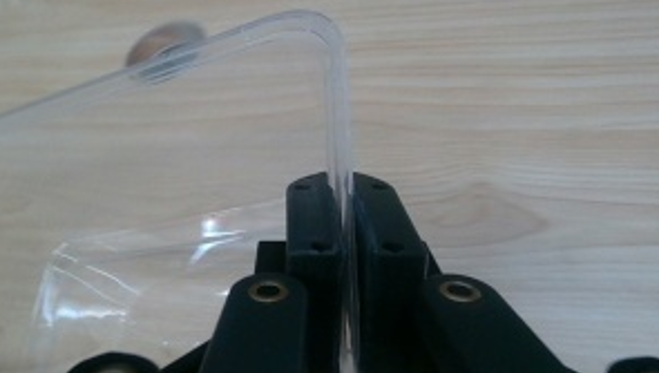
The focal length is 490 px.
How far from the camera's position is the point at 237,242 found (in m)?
0.196

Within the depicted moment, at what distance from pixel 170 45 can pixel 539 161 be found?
0.669ft

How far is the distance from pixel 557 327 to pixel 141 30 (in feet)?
0.876

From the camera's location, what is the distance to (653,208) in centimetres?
17.4

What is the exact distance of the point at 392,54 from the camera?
0.778ft

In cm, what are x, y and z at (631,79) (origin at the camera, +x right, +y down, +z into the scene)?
(12.0, -4.3, 20.5)

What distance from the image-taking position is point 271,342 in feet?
0.203

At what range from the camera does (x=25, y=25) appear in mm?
319

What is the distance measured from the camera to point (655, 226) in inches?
6.73

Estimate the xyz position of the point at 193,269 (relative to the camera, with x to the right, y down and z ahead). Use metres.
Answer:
(-0.056, 0.034, 0.193)

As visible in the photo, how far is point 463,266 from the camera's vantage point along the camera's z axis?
175mm

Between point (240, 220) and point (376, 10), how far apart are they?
135mm

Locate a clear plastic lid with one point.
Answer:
[333, 83]

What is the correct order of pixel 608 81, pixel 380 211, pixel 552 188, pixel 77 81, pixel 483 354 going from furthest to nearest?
pixel 77 81
pixel 608 81
pixel 552 188
pixel 380 211
pixel 483 354

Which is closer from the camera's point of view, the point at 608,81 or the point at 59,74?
the point at 608,81

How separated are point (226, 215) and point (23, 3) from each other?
0.266 m

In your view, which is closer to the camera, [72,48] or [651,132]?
[651,132]

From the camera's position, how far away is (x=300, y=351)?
61mm
